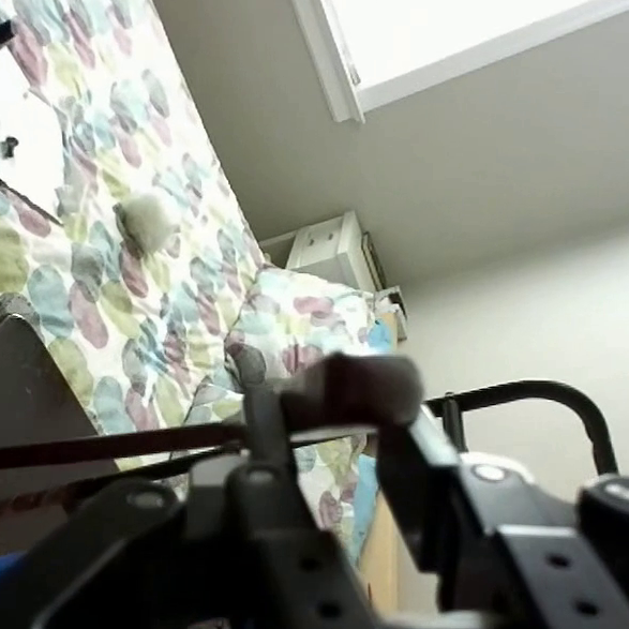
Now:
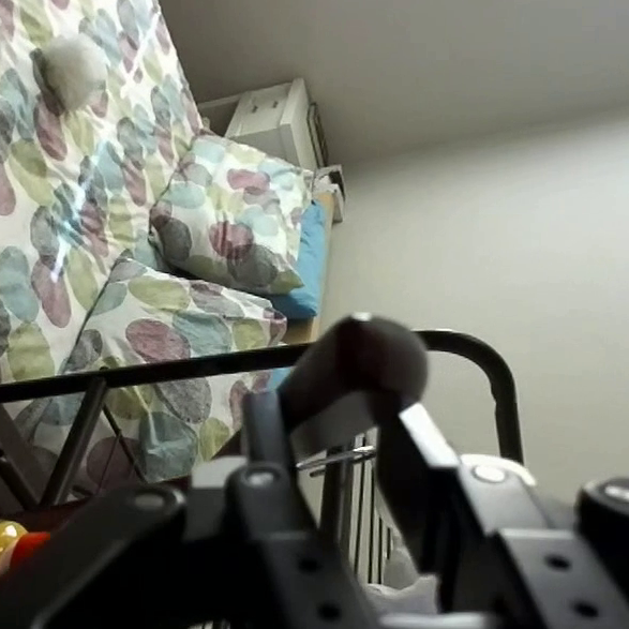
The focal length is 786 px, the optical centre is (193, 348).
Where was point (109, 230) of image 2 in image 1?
[190, 359]
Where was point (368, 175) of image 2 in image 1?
[426, 293]
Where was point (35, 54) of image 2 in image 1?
[117, 207]
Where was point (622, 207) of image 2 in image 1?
out of view
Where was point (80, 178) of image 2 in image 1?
[162, 313]
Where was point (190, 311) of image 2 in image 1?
hidden
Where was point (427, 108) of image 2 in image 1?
[478, 227]
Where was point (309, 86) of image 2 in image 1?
[360, 217]
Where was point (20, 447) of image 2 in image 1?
hidden
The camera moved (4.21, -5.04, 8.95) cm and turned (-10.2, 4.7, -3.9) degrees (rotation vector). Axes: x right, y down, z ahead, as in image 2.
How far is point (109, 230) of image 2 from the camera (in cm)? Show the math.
Same point in image 1: (190, 359)
Lens distortion: small
Corrected for the turn = (190, 359) rotated by (10.2, -4.7, 3.9) degrees = (129, 215)
Parallax in x = 129 - 109 = 20 px
Pixels from centre = 129 - 193 = -64 px
Depth = (focal length · move right - pixels from centre · move ahead) / parallax = (786 · 4.21 - (-64) · 8.95) / 20 = (3309.06 - (-572.8)) / 20 = 3881.86 / 20 = 194.1 cm
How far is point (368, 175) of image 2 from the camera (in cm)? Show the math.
Same point in image 1: (426, 293)
Lens distortion: small
Corrected for the turn = (426, 293) rotated by (10.2, -4.7, 3.9) degrees = (370, 166)
Parallax in y = 166 - 175 = -9 px, too small to triangulate
Estimated depth ≈ 351.5 cm
